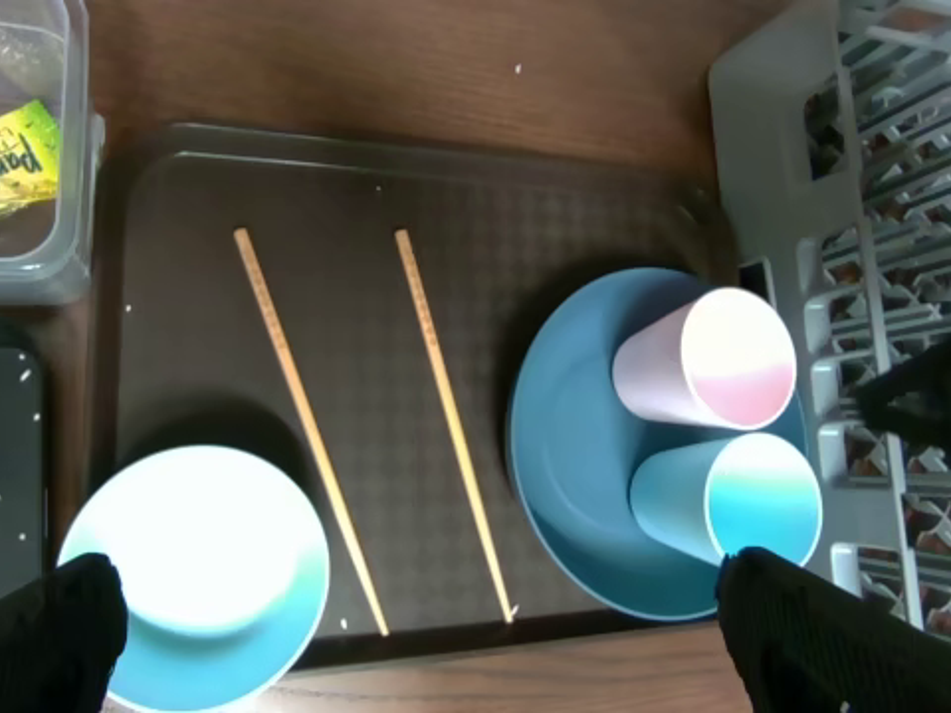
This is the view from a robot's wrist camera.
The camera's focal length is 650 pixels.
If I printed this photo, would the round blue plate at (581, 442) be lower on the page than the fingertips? no
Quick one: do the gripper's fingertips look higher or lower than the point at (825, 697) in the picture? higher
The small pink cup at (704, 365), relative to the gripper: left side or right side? right
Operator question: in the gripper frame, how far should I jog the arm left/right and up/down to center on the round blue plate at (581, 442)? 4.0 in to the right / 6.0 in down
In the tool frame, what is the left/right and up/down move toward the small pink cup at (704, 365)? 6.4 in to the right / 3.6 in down
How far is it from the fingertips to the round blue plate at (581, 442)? roughly 12.8 in
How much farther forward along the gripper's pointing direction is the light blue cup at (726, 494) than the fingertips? roughly 9.0 in
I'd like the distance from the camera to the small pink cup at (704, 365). roughly 14.3 in
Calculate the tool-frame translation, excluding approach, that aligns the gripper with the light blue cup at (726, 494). 7.1 in to the right / 6.4 in down
